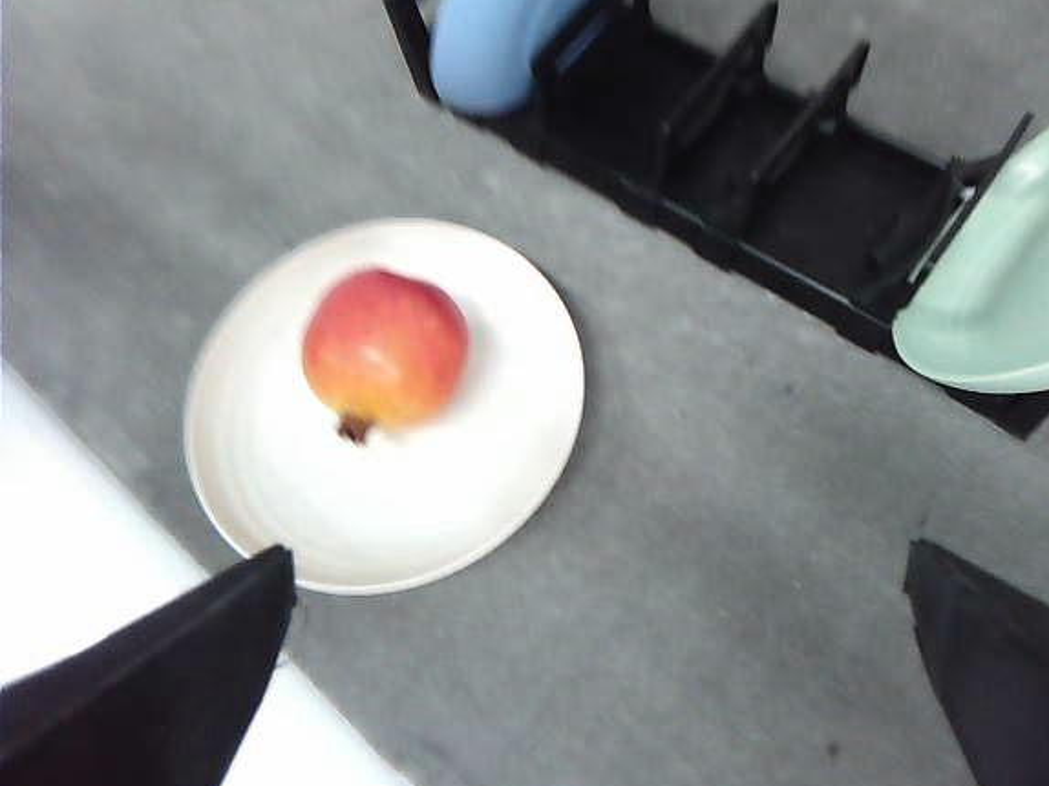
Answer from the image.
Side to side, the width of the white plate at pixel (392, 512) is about 20.1 cm.
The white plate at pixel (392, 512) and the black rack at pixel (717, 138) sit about 27.8 cm from each other.
